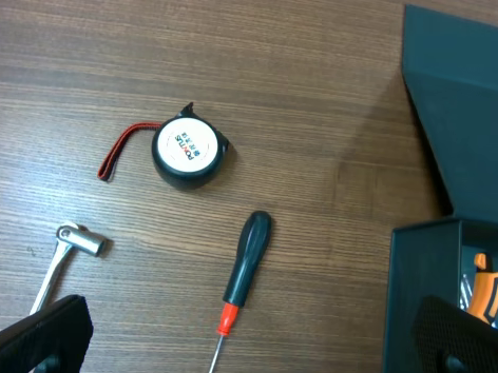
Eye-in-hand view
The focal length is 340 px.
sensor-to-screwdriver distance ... 27 cm.
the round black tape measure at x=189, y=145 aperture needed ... 5 cm.
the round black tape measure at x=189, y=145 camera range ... 26 cm.
